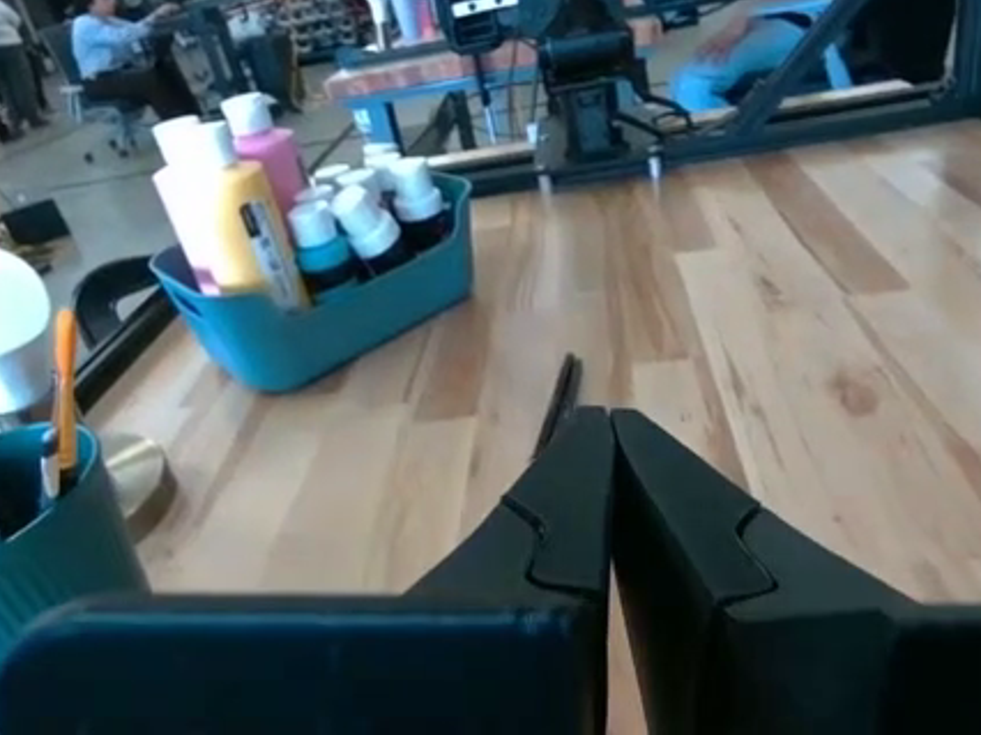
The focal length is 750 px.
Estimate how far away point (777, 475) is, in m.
0.335
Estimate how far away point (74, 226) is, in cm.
393.6
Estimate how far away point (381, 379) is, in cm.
47.2
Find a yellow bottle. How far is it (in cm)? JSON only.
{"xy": [247, 243], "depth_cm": 43.3}
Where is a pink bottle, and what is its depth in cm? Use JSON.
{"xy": [263, 139], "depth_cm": 48.6}
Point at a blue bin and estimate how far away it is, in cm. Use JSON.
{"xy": [277, 346], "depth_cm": 45.0}
